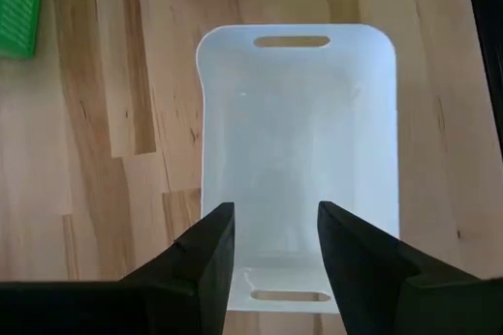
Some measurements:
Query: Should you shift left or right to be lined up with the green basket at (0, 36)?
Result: Left
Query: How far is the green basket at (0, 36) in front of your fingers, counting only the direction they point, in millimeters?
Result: 190 millimeters
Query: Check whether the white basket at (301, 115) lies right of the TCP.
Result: Yes
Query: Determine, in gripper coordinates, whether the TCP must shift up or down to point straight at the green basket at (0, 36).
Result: Up
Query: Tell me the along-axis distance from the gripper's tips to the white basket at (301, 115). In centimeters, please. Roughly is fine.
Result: 20 centimeters
